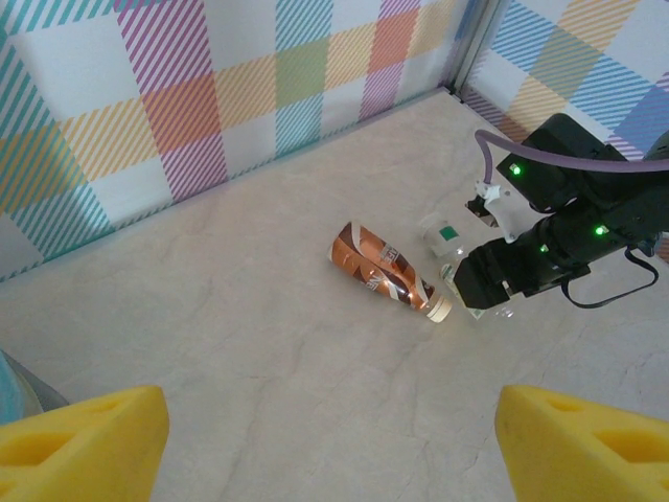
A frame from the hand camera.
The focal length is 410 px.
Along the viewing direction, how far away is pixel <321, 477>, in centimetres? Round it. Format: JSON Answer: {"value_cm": 41}
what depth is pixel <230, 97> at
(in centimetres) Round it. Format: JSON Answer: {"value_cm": 52}
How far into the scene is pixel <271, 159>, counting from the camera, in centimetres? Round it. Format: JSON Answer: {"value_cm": 66}
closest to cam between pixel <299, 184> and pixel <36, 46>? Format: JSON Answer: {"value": "pixel <36, 46>"}
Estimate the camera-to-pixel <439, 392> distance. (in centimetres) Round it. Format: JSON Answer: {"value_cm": 47}
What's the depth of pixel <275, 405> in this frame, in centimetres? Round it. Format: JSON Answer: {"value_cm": 44}
